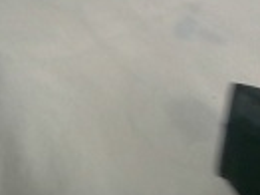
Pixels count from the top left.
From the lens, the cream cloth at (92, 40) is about 21.4 cm away.
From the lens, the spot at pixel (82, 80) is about 19.8 cm away.
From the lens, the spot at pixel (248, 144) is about 9.2 cm away.
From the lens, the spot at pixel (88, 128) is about 18.3 cm away.
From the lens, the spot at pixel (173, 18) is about 22.7 cm away.
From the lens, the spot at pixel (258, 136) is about 9.0 cm away.
